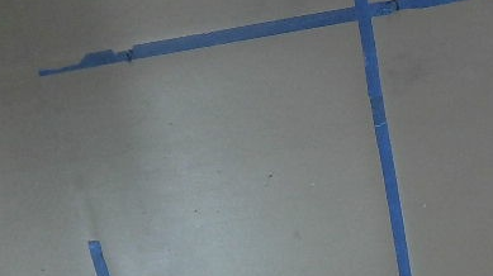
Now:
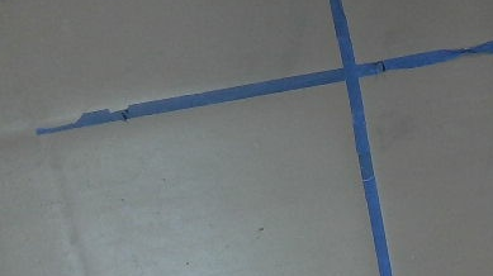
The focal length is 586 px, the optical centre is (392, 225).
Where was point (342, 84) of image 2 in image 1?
[355, 24]
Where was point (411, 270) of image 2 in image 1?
[423, 219]
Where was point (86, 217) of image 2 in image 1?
[92, 162]
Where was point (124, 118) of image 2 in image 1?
[129, 59]
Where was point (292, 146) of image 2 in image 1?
[302, 89]
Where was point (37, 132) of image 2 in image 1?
[39, 73]
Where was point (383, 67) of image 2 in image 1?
[397, 6]
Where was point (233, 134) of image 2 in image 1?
[241, 77]
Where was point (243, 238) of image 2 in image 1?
[253, 185]
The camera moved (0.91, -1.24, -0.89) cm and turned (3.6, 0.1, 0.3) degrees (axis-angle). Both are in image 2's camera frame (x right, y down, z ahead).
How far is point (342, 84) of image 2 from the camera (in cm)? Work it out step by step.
Match in image 1: (355, 24)
Lens distortion: small
Without the rotation = (355, 24) rotated by (-3.6, -0.1, -0.3) degrees = (354, 65)
Disparity in y = 65 − 84 = -19 px
Pixels from centre = 65 − 225 = -160 px
Depth = (focal length × move down − pixels from centre × move ahead) / disparity = (586 × (-1.24) − (-160) × (-0.89)) / (-19) = (-726.64 − 142.4) / (-19) = -869.04 / (-19) = 45.7 cm
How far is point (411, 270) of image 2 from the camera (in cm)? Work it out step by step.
Match in image 1: (423, 219)
Lens distortion: small
Without the rotation = (423, 219) rotated by (-3.6, -0.1, -0.3) degrees = (422, 256)
Disparity in y = 256 − 270 = -14 px
Pixels from centre = 256 − 225 = 31 px
Depth = (focal length × move down − pixels from centre × move ahead) / disparity = (586 × (-1.24) − 31 × (-0.89)) / (-14) = (-726.64 − (-27.59)) / (-14) = -699.05 / (-14) = 49.9 cm
